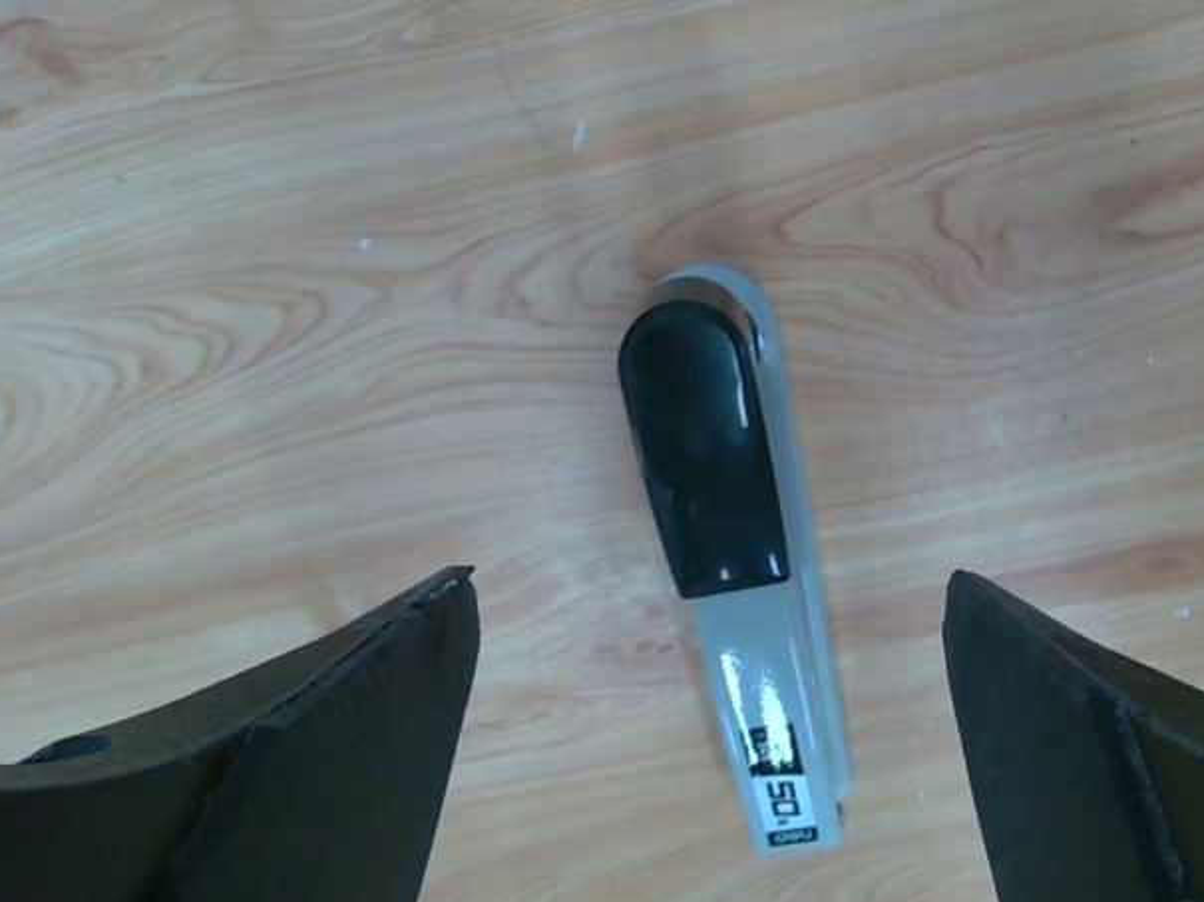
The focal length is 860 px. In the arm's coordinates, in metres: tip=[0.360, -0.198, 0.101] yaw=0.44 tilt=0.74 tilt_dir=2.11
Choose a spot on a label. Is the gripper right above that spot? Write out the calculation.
Label: at (773, 747)
Where the gripper would land: (721, 543)
Error right in the picture ≈ 0.012 m
Error up in the picture ≈ -0.053 m
Picture right, in the arm's axes = (cos(yaw), sin(yaw)) = (cos(0.44), sin(0.44)) = (0.905, 0.426)
Picture up, in the arm's axes = (-sin(yaw), cos(yaw)) = (-0.426, 0.905)
Move = error right · picture right + error up · picture up = 0.012 · (0.905, 0.426) + (-0.053) · (-0.426, 0.905) = (0.033, -0.043) m
Goal = tip + move = (0.360, -0.198) + (0.033, -0.043) = (0.393, -0.241) m
Length of the move = √(0.033² + (-0.043)²) = 0.054 m
Lined up (within 0.02 m)? 0.054 ≥ 0.02, so no
